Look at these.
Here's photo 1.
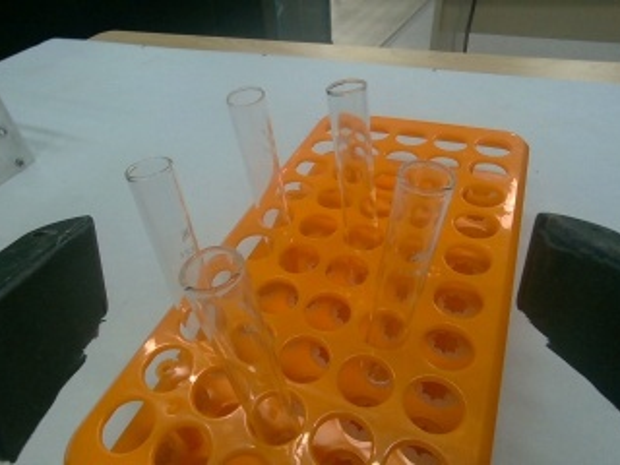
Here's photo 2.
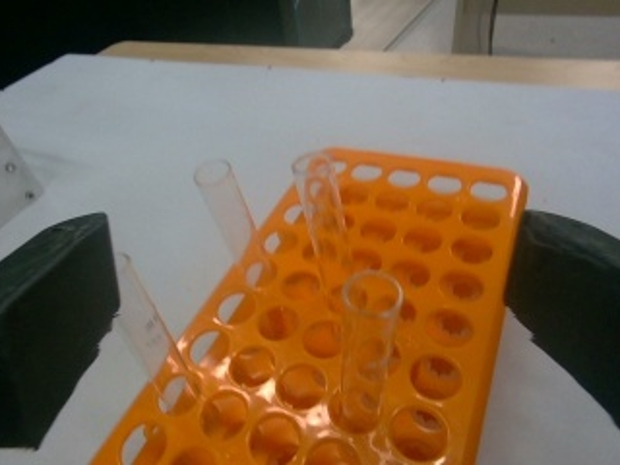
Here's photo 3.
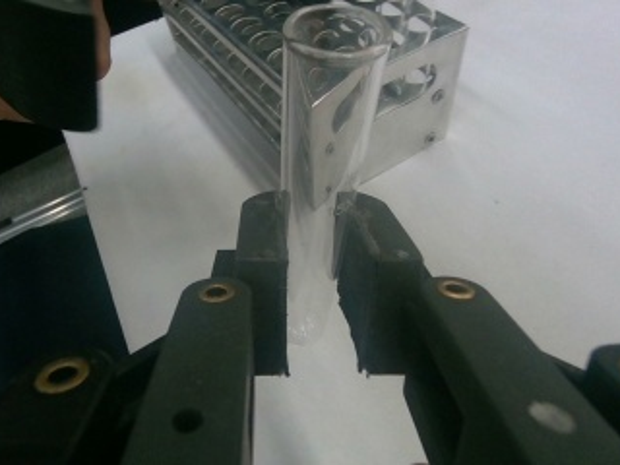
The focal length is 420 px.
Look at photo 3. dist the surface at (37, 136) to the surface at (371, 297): 1397 millimetres.
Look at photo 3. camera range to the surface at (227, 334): 63 millimetres.
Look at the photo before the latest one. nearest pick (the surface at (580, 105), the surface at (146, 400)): The surface at (146, 400).
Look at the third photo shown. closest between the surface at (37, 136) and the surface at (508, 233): The surface at (508, 233).
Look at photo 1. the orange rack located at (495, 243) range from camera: 185 millimetres.
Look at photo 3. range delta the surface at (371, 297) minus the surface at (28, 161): -1168 millimetres.
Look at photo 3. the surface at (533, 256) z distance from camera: 217 millimetres.
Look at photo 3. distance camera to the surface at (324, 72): 67 millimetres.
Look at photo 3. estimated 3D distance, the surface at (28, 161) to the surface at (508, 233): 1437 millimetres.
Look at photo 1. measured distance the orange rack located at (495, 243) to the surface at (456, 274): 25 millimetres.
